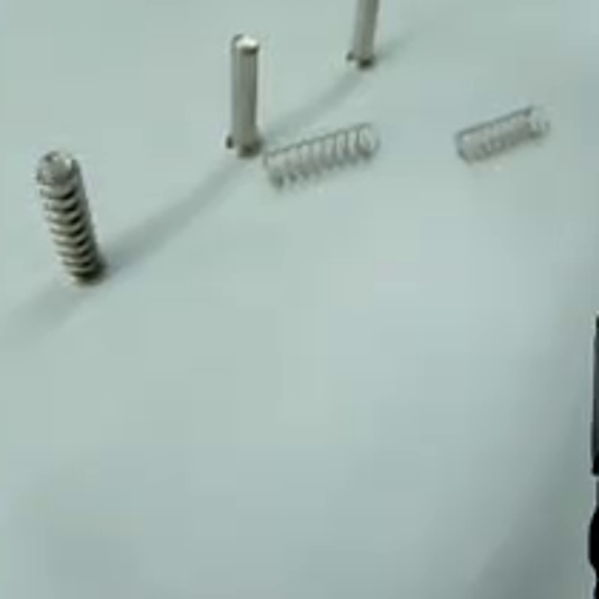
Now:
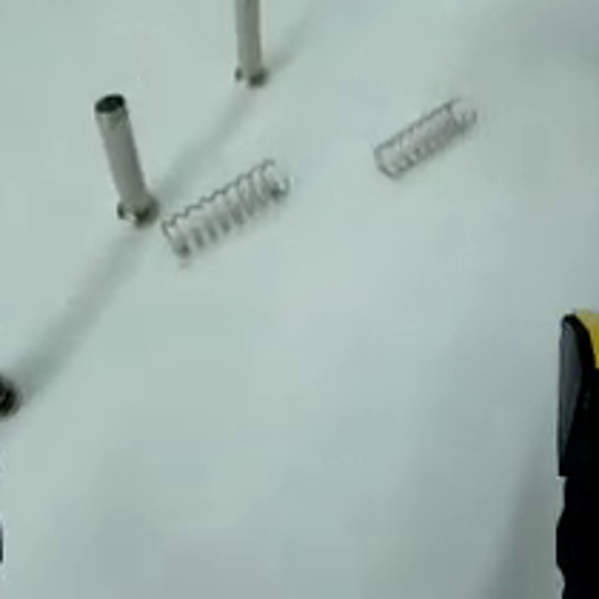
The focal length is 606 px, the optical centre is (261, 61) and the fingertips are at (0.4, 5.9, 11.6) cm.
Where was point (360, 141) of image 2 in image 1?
[445, 126]
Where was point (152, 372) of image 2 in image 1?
[232, 275]
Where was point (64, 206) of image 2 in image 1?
[178, 132]
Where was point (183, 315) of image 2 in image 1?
[270, 240]
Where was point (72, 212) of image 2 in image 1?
[185, 137]
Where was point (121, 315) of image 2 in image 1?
[214, 227]
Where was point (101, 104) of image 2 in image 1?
[236, 46]
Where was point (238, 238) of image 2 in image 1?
[328, 184]
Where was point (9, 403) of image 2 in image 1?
[97, 273]
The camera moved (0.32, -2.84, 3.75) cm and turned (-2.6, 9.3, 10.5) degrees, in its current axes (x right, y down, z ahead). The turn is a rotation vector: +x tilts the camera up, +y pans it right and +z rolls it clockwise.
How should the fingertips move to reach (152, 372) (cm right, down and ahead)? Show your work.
Same point in image 1: (232, 275)
Lens distortion: too large to triangulate
Depth by eye ~ 17.9 cm
Right of the camera ~ -3.6 cm
Down from the camera ~ 10.3 cm
From the fingertips = (right, down, depth) - fingertips = (-3.6, 10.3, 17.9) - (0.4, 5.9, 11.6) = (-4.0, 4.4, 6.3) cm
Would closing now pinch that exact spot? no
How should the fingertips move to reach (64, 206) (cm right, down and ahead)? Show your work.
Same point in image 1: (178, 132)
Lens distortion: too large to triangulate
Depth by eye ~ 23.8 cm
Right of the camera ~ -8.2 cm
Down from the camera ~ 6.1 cm
From the fingertips = (right, down, depth) - fingertips = (-8.2, 6.1, 23.8) - (0.4, 5.9, 11.6) = (-8.6, 0.2, 12.2) cm
Would closing now pinch that exact spot? no
